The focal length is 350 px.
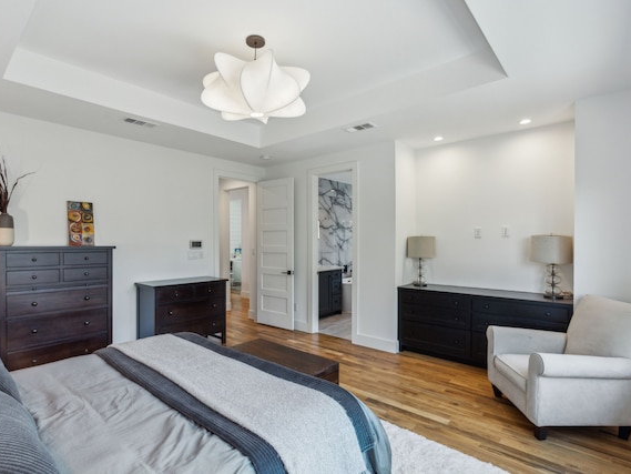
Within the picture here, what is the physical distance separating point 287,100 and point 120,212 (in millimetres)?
2598

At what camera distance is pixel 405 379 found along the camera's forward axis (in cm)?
327

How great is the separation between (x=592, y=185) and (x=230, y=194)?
6175 millimetres

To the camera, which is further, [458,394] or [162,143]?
[162,143]

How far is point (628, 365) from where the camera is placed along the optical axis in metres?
2.25

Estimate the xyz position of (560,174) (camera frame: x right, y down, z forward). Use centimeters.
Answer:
(242, -62, 351)

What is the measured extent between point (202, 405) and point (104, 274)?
8.05 ft

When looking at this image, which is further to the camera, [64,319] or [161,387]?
[64,319]

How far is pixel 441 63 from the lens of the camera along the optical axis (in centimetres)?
277

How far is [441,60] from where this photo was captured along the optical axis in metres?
2.73

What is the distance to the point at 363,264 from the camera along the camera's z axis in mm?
4300

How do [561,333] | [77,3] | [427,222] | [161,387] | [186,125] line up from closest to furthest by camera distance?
[161,387] < [77,3] < [561,333] < [186,125] < [427,222]

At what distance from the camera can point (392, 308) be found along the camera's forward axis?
4073 mm

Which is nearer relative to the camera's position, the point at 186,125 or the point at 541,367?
the point at 541,367

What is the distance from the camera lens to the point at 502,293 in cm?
364

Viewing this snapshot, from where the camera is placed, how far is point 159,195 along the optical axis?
415 cm

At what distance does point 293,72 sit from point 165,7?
0.84 metres

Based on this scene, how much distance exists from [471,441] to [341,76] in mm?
2888

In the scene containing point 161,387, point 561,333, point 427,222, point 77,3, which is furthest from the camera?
point 427,222

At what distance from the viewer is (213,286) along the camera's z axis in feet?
13.5

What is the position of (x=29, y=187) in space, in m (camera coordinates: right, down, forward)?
(-2.71, -0.47, 3.18)

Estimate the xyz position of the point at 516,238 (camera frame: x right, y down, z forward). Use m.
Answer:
(2.15, 0.01, 3.78)

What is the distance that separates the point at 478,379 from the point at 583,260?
1.38m
